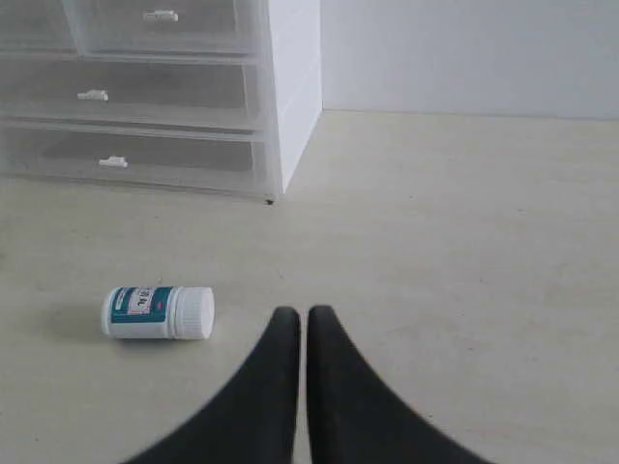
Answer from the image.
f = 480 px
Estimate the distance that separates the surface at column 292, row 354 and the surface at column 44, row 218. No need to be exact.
47 centimeters or so.

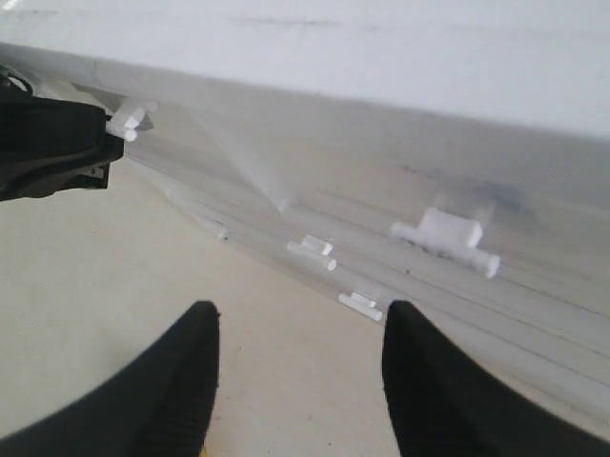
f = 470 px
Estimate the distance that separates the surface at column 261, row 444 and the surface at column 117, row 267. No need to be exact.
24 centimeters or so.

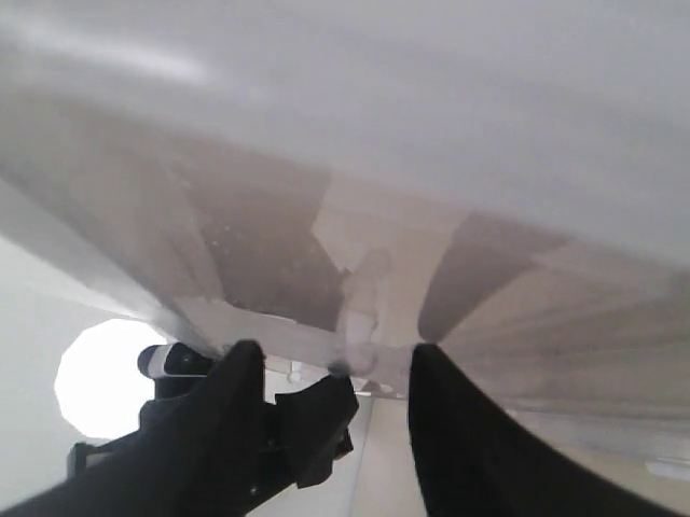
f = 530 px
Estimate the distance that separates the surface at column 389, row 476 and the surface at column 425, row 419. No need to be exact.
65 centimeters or so.

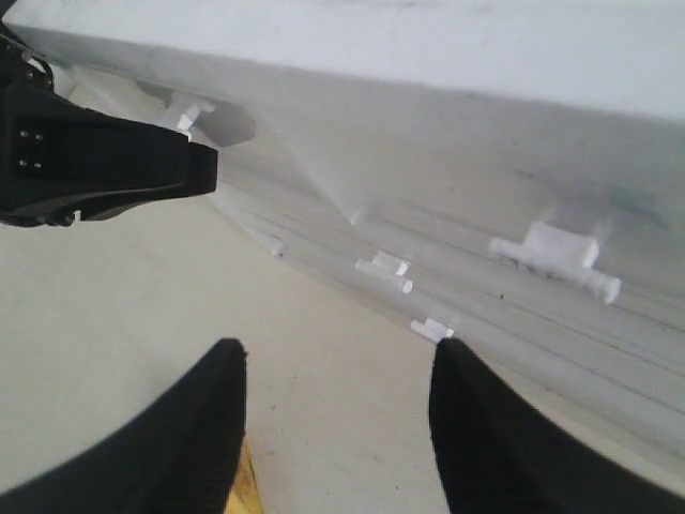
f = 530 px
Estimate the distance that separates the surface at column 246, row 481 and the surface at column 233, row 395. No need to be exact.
24 centimeters or so.

